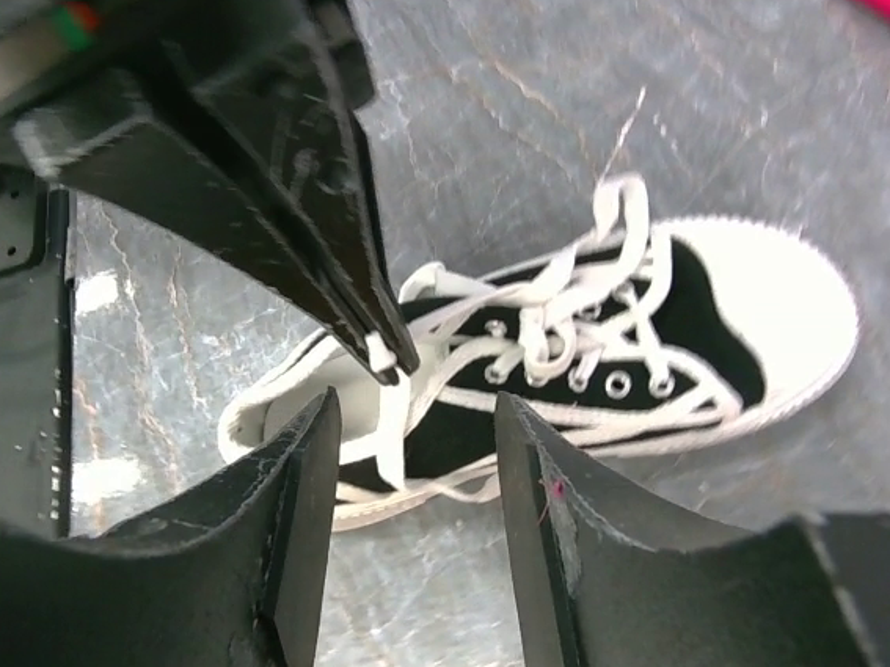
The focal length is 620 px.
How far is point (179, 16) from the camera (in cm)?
9.7
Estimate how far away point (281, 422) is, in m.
0.233
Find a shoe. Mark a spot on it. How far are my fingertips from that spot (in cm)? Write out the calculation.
Where the fingertips would meet: at (417, 415), depth ≈ 14.9 cm
Shoe: at (671, 336), depth ≈ 22.4 cm
Ahead = object depth − fingertip depth = 22.4 − 14.9 = 7.5 cm
Right of the fingertips ≈ 9.2 cm
Down from the fingertips ≈ -1.8 cm
Straight-line distance = √(ahead² + right² + down²) = √(7.5² + 9.2² + (-1.8)²) = 12.0 cm
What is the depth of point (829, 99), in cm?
28.3
